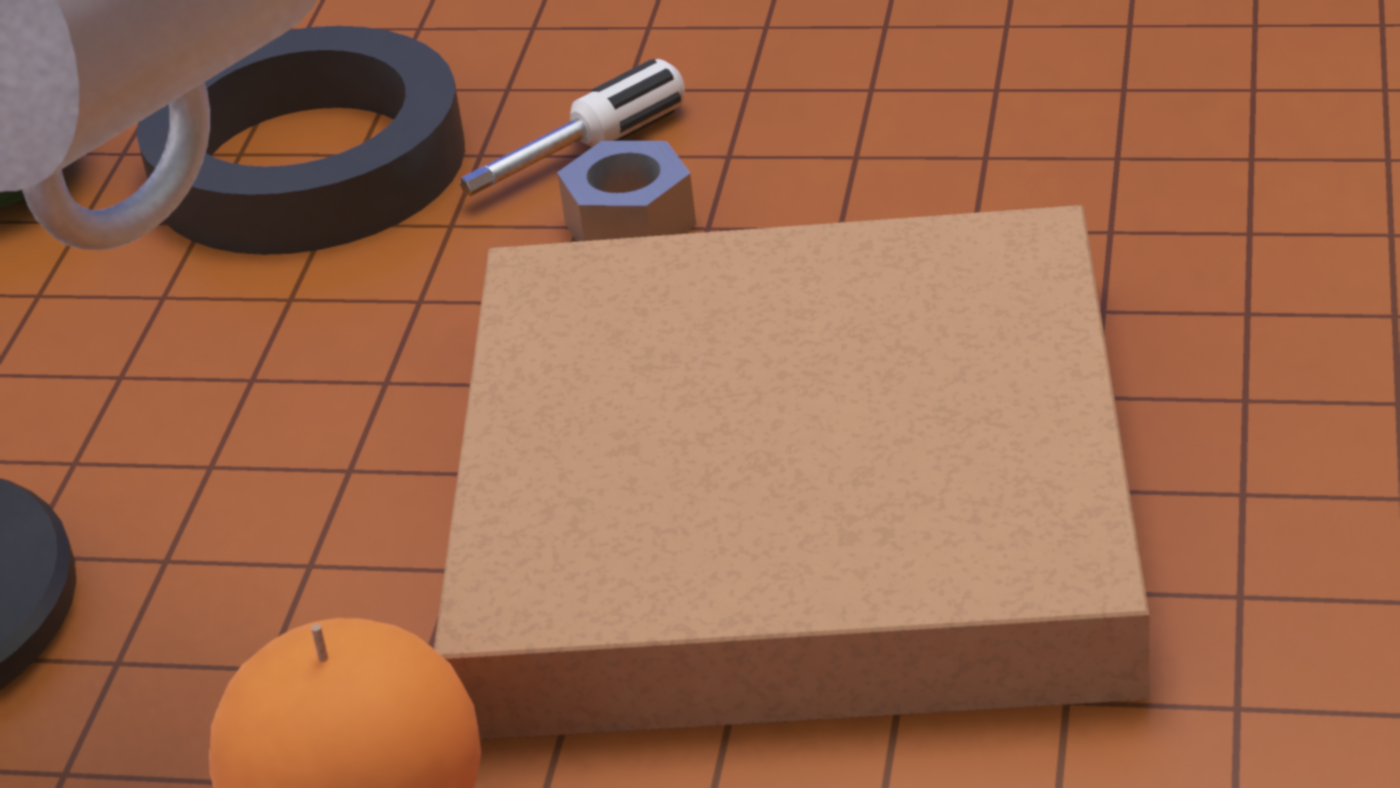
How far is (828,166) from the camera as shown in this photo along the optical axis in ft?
3.169

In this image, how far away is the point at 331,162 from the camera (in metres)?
0.953

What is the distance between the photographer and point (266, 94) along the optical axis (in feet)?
3.352

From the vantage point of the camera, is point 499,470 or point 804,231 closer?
point 499,470

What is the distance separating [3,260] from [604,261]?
226 mm

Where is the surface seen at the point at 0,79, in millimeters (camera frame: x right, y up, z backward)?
(-155, 70, -637)

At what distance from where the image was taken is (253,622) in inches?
31.72

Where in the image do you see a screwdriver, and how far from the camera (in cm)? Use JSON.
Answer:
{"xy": [595, 119], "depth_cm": 97.7}

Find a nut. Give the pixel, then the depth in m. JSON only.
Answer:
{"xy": [627, 192], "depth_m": 0.927}

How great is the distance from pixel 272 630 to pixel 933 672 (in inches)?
7.48

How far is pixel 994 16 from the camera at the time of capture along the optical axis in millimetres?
1035

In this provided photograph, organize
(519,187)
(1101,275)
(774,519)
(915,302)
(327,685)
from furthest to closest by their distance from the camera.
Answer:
(519,187) > (1101,275) > (915,302) > (774,519) > (327,685)

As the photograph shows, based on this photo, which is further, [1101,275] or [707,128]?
[707,128]

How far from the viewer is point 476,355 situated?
84.5 centimetres

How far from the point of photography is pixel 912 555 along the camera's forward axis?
753 millimetres

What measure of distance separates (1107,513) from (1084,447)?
29mm

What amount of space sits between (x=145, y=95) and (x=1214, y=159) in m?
0.418

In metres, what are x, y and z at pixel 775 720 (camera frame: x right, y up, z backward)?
(0.020, -0.085, -0.751)

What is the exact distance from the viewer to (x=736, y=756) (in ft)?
2.440
